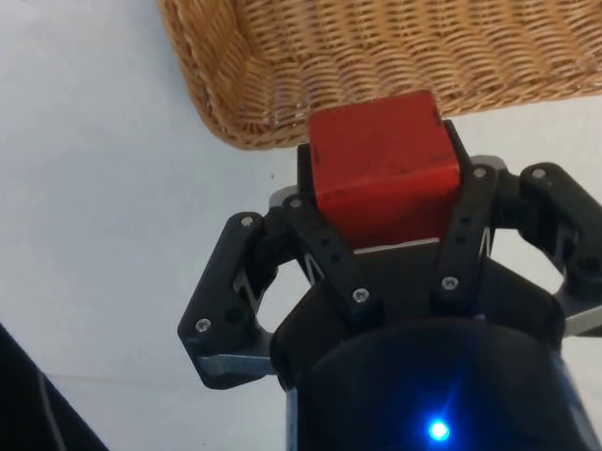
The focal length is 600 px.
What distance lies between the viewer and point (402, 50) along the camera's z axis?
38.7 cm

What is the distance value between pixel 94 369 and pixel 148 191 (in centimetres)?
27.0

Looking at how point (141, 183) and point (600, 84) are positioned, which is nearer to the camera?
point (600, 84)

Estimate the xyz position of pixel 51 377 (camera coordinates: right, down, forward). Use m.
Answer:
(-0.273, 0.167, 0.661)

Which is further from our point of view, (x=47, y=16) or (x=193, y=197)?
(x=193, y=197)

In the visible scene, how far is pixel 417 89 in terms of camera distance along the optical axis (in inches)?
14.65

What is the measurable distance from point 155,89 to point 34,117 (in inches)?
3.59

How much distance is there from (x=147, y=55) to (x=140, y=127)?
0.191 ft

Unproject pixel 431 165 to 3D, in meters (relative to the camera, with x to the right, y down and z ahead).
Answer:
(0.038, -0.017, 0.173)

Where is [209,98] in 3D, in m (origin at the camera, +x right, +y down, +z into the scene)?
(-0.054, -0.074, 0.355)

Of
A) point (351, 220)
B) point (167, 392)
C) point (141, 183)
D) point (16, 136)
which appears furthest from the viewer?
point (167, 392)

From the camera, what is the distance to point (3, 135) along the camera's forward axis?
445 mm

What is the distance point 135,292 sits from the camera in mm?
570

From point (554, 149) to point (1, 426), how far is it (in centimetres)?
84.4

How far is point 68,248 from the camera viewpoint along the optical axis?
0.526 m

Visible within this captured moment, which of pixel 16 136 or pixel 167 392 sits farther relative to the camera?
pixel 167 392

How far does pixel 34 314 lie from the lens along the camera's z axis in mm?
586

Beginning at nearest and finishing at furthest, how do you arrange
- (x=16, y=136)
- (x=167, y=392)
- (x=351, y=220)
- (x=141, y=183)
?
(x=351, y=220), (x=16, y=136), (x=141, y=183), (x=167, y=392)

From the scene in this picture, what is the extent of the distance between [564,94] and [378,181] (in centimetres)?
23.8

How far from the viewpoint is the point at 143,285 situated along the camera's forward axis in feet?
1.846

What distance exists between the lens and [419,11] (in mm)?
378

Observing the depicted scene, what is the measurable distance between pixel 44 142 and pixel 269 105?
0.600ft

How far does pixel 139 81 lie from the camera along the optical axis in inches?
16.45
